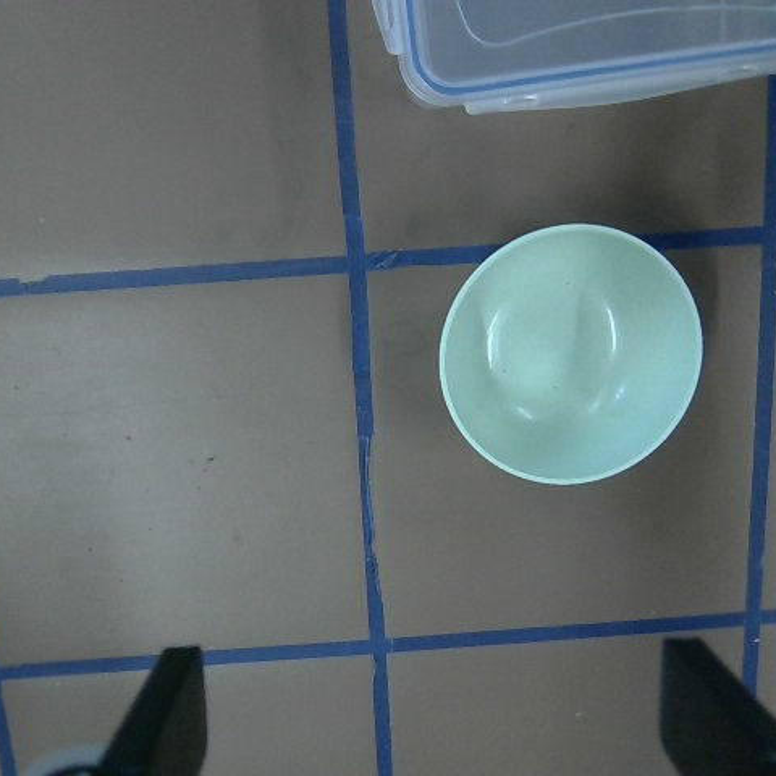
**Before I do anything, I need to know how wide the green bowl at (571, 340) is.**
Approx. 13.5 cm

